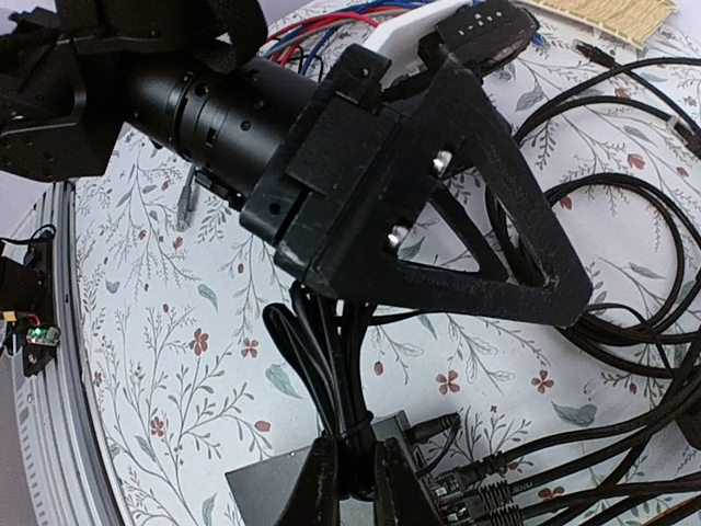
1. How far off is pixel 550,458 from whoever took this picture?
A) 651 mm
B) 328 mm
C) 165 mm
C
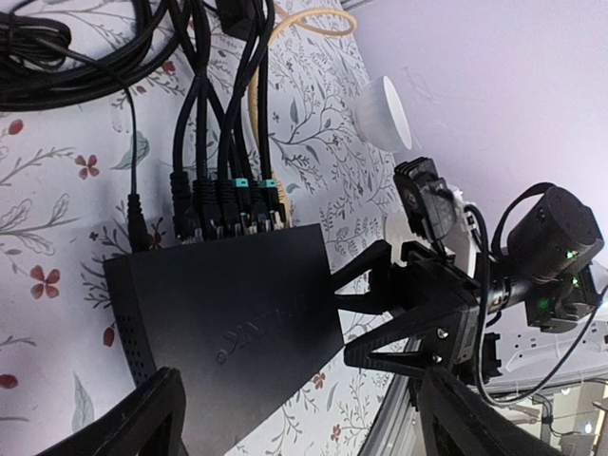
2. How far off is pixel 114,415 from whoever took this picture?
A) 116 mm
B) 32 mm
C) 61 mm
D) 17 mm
C
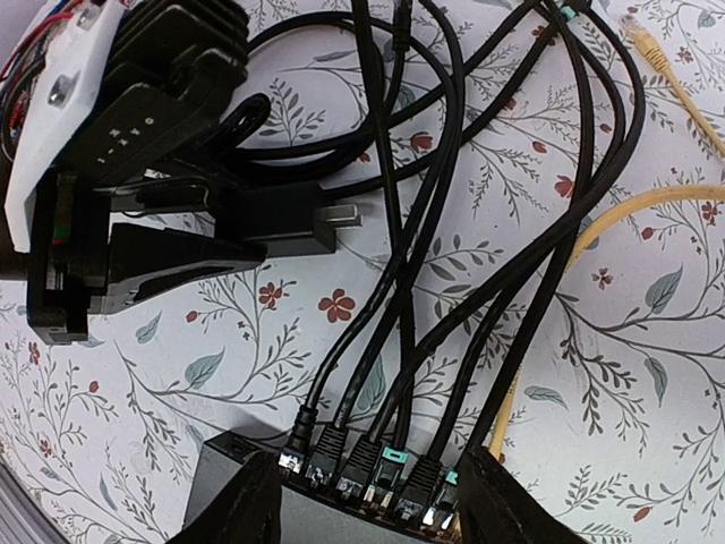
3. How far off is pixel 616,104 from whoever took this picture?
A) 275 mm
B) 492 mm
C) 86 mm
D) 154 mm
D
